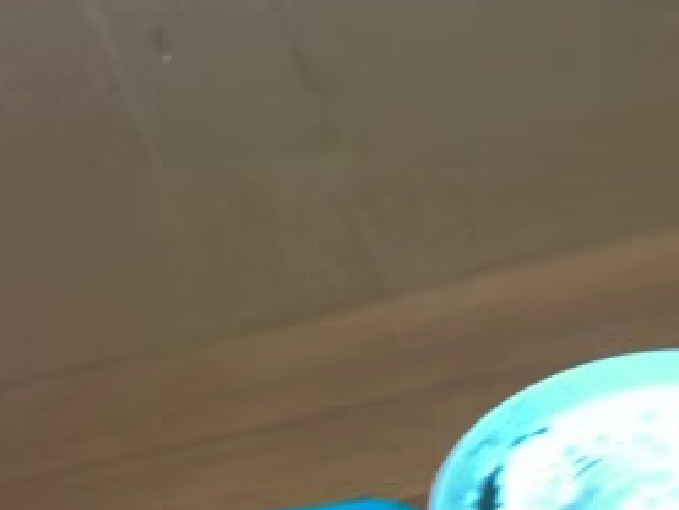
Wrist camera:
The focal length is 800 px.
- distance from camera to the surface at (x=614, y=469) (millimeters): 344
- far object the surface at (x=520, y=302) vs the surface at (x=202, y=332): surface at (x=202, y=332)
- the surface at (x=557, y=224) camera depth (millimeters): 601
